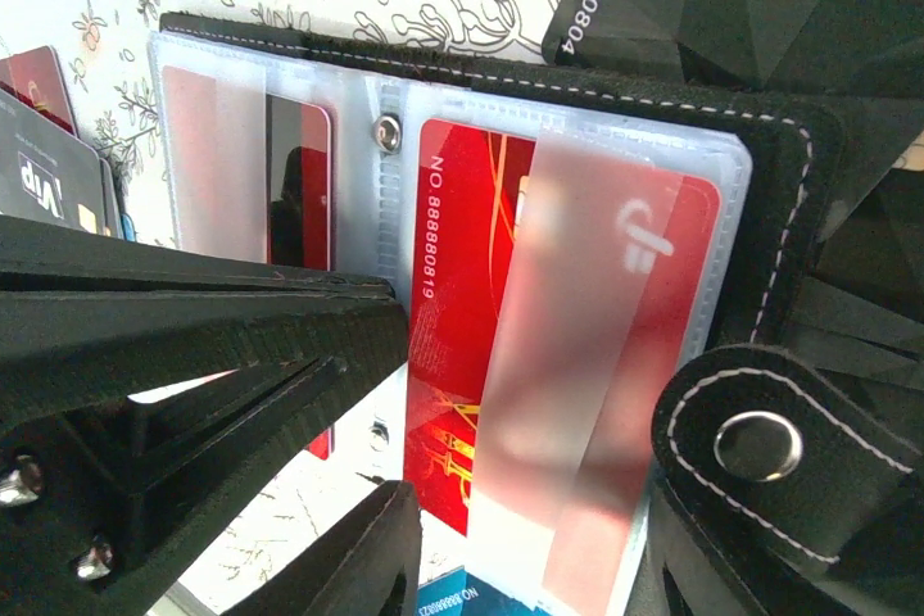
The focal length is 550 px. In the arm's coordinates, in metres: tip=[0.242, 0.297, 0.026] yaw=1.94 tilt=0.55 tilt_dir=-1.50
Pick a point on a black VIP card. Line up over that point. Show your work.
Black VIP card: at (45, 166)
Going straight down, the gripper lands at: (563, 485)
Error right in the image ≈ -0.208 m
Error up in the image ≈ 0.058 m
Image right, in the arm's axes = (cos(yaw), sin(yaw)) = (cos(1.94), sin(1.94)) = (-0.361, 0.933)
Image up, in the arm's axes = (-sin(yaw), cos(yaw)) = (-0.933, -0.361)
Move = error right · image right + error up · image up = -0.208 · (-0.361, 0.933) + 0.058 · (-0.933, -0.361) = (0.021, -0.215) m
Target = tip + move = (0.242, 0.297) + (0.021, -0.215) = (0.263, 0.082) m
Length of the move = √(0.021² + (-0.215)²) = 0.216 m
Lined up before the move (within 0.02 m)? 0.216 ≥ 0.02, so no
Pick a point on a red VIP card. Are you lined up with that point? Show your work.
Red VIP card: at (26, 76)
Going straight down, the gripper lands at: (563, 485)
Error right in the image ≈ -0.210 m
Error up in the image ≈ 0.088 m
Image right, in the arm's axes = (cos(yaw), sin(yaw)) = (cos(1.94), sin(1.94)) = (-0.361, 0.933)
Image up, in the arm's axes = (-sin(yaw), cos(yaw)) = (-0.933, -0.361)
Move = error right · image right + error up · image up = -0.210 · (-0.361, 0.933) + 0.088 · (-0.933, -0.361) = (-0.006, -0.228) m
Target = tip + move = (0.242, 0.297) + (-0.006, -0.228) = (0.236, 0.069) m
Length of the move = √((-0.006)² + (-0.228)²) = 0.228 m
Lined up (within 0.02 m)? 0.228 ≥ 0.02, so no
